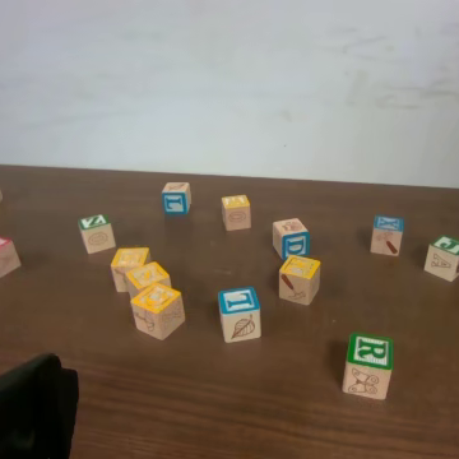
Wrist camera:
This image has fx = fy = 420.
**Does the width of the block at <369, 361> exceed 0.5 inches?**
Yep.

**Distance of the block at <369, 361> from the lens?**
I'd estimate 11.0 inches.

